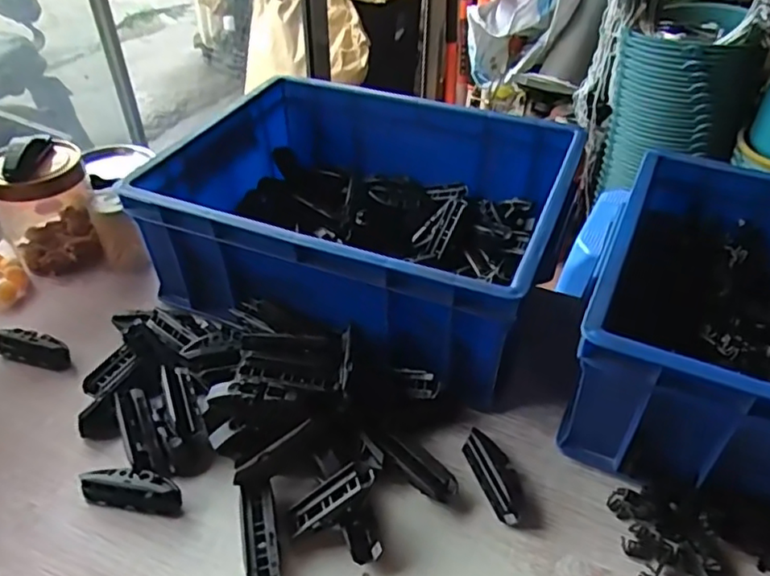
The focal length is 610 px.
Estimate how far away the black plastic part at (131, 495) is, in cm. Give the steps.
Edges: (80, 481), (181, 496)
Real size ≈ 7.0 cm
Size in pixels = √((181 - 80)² + (496 - 481)²) = 102 px
Depth = focal length × real size / size in pixels = 610 × 7.0 / 102 = 41.9 cm
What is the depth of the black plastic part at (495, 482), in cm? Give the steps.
Edges: (471, 428), (519, 519)
Real size ≈ 7.2 cm
Size in pixels = √((519 - 471)² + (519 - 428)²) = 103 px
Depth = focal length × real size / size in pixels = 610 × 7.2 / 103 = 42.6 cm
